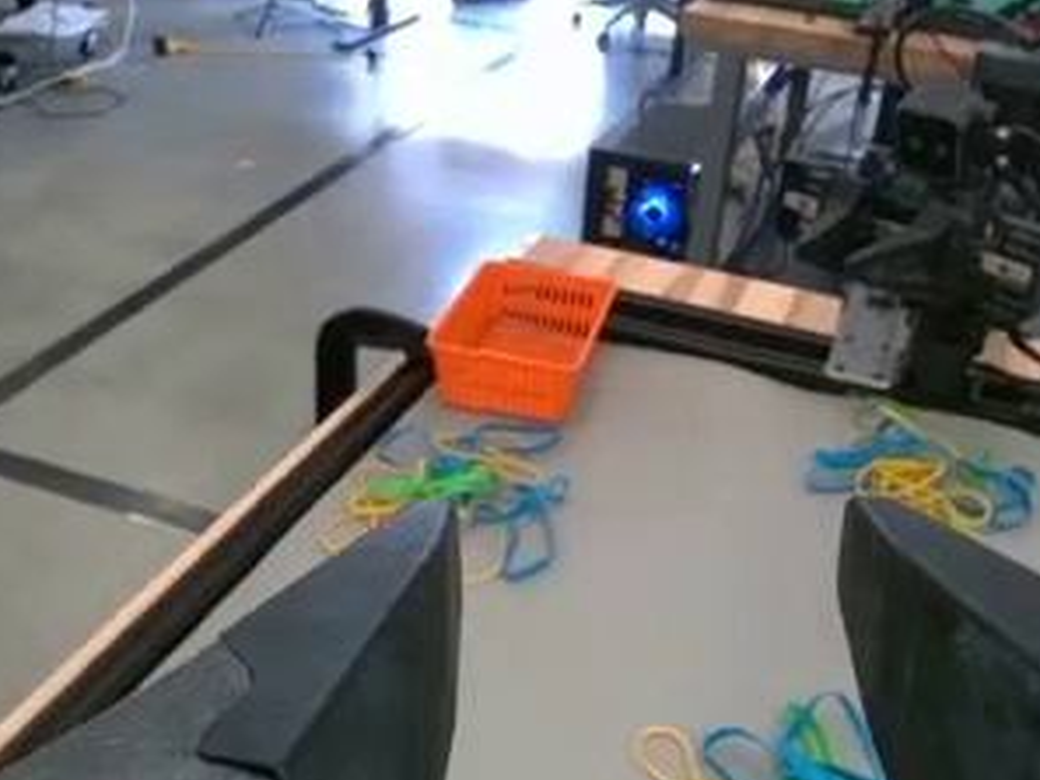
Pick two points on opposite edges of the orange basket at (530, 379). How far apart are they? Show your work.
True span ≈ 12.3 cm
Opposite edges: (439, 324), (590, 355)
Apparent span = sqrt((590 - 439)^2 + (355 - 324)^2) = 154 px
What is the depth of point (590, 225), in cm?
256.5
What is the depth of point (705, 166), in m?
2.311
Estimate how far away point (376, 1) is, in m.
4.576
